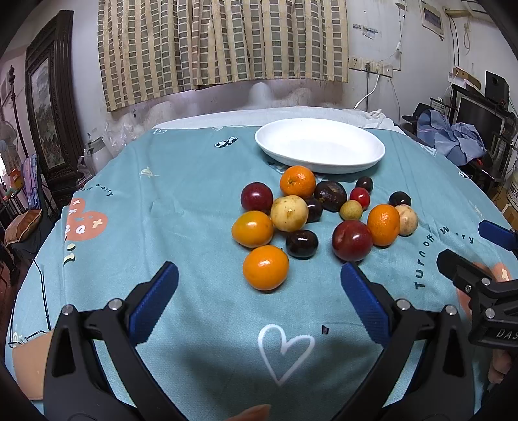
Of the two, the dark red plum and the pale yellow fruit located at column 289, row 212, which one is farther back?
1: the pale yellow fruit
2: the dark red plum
2
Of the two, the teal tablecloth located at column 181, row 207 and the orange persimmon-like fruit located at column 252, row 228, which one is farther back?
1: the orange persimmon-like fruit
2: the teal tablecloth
2
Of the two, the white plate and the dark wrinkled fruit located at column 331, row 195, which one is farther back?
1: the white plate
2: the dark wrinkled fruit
1
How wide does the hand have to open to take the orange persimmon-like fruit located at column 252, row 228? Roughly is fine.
0.04 metres.
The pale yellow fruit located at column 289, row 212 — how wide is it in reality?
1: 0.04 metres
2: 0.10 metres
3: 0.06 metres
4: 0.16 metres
1
